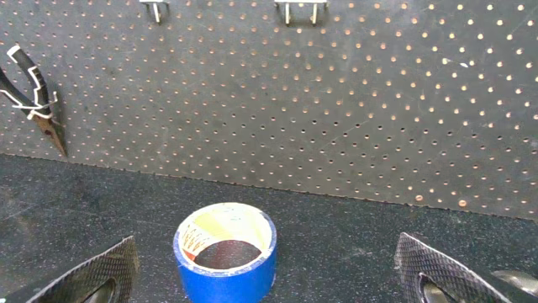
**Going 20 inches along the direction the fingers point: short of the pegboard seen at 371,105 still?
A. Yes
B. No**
B. No

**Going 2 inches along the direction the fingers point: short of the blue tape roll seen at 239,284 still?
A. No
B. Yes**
B. Yes

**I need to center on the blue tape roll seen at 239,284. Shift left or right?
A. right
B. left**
B. left

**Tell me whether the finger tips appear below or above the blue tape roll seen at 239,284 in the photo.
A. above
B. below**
A. above

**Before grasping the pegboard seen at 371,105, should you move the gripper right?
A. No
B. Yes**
B. Yes

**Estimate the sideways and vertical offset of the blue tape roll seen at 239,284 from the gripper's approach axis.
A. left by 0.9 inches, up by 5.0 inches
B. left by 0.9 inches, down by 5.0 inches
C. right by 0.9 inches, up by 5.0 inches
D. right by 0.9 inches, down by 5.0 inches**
B. left by 0.9 inches, down by 5.0 inches

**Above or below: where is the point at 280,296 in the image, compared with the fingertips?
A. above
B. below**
B. below

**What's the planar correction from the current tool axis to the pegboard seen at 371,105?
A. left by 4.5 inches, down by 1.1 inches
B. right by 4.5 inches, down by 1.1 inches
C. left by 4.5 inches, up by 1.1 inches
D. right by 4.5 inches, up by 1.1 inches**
B. right by 4.5 inches, down by 1.1 inches

